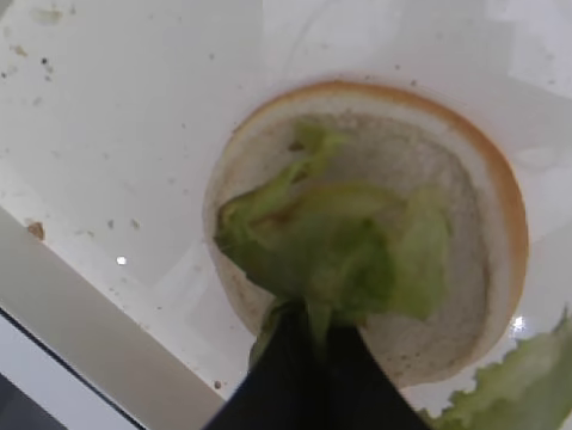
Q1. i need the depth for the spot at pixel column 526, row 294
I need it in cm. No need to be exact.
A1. About 17 centimetres

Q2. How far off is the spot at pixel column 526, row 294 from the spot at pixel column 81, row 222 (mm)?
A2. About 144 millimetres

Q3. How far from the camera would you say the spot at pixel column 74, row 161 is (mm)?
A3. About 190 millimetres

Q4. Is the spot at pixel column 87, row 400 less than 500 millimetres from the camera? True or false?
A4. True

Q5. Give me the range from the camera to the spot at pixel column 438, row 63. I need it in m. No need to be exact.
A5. About 0.15 metres

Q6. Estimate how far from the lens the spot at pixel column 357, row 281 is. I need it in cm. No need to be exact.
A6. About 12 centimetres

